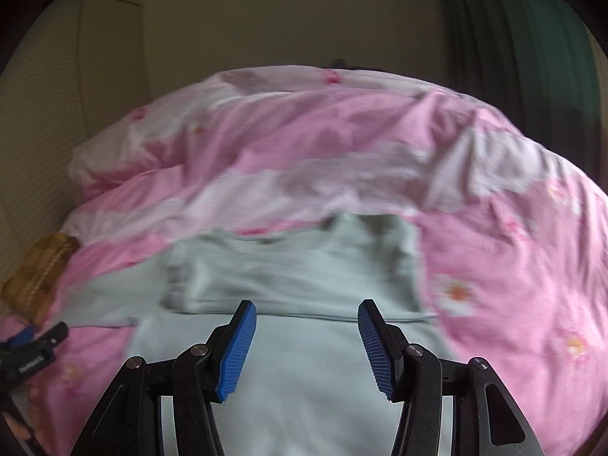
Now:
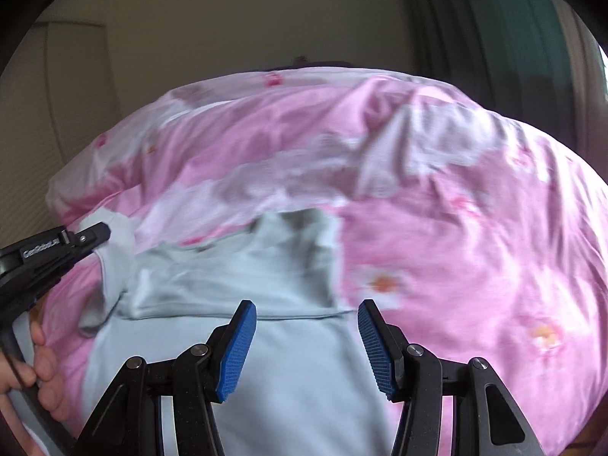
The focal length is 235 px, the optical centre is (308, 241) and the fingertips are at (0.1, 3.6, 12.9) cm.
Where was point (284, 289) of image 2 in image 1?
[368, 291]
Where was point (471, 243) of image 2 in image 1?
[522, 263]
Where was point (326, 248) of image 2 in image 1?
[409, 255]
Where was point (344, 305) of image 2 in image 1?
[431, 311]
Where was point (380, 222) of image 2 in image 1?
[449, 235]
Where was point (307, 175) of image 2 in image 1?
[378, 180]
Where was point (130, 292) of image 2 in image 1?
[183, 282]
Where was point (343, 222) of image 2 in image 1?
[420, 231]
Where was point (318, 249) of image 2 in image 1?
[402, 255]
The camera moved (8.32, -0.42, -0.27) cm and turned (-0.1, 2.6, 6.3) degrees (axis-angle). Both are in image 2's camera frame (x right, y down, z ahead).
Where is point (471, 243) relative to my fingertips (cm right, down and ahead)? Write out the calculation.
Match in image 1: (522, 263)
Lens distortion: too large to triangulate
Depth ≈ 22.8 cm
Right of the camera ≈ 19.2 cm
Down from the camera ≈ 0.2 cm
Offset = (right, down, depth) − fingertips = (19.2, 0.2, 22.8) − (0.1, 3.6, 12.9) = (19.1, -3.4, 9.9) cm
Would closing now pinch that exact spot? no
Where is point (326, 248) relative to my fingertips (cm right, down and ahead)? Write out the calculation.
Match in image 1: (409, 255)
Lens distortion: too large to triangulate
Depth ≈ 25.9 cm
Right of the camera = (x − centre x) × depth ÷ focal length = (326 − 308) × 25.9 ÷ 235 = 2.0 cm
Down from the camera = (y − centre y) × depth ÷ focal length = (248 − 241) × 25.9 ÷ 235 = 0.8 cm
Offset = (right, down, depth) − fingertips = (2.0, 0.8, 25.9) − (0.1, 3.6, 12.9) = (1.9, -2.8, 13.0) cm
Would closing now pinch that exact spot? no
